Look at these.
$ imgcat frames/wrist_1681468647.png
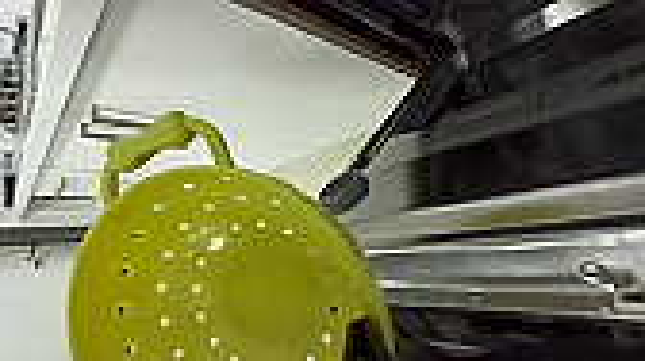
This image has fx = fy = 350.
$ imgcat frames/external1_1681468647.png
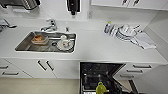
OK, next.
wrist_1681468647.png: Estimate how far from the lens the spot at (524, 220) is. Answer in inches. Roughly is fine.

8in

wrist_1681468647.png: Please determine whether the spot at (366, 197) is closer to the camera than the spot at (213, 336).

no

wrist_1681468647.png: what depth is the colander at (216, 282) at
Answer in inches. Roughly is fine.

7in

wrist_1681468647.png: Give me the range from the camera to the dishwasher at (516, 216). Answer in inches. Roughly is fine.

8in

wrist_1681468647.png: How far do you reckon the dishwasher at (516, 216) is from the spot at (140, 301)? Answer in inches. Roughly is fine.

8in

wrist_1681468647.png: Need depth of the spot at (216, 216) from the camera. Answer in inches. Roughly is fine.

7in

